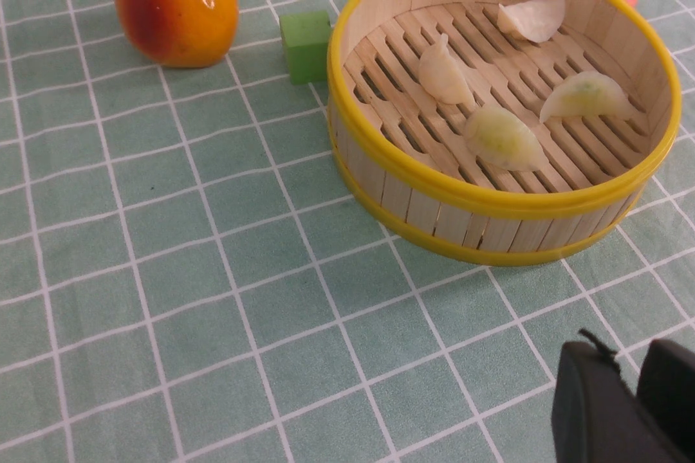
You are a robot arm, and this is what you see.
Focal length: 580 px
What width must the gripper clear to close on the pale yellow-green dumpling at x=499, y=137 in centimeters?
about 3.1cm
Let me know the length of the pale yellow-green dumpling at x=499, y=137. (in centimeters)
about 5.7cm
